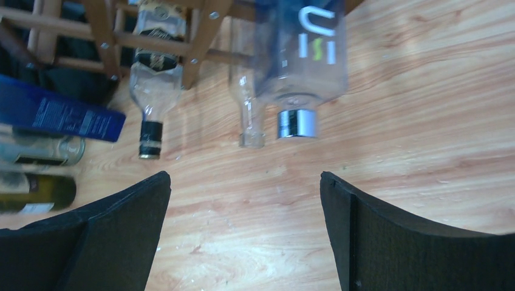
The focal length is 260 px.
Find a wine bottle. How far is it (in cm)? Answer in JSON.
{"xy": [34, 193], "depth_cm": 45.8}
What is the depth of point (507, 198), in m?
0.26
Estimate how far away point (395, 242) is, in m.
0.07
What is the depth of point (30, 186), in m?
0.45
